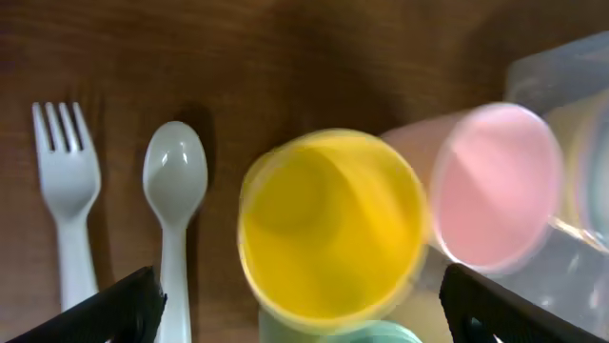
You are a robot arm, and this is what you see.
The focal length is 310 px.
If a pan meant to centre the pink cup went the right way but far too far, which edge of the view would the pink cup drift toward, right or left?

left

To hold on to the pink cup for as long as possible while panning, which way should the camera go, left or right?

right

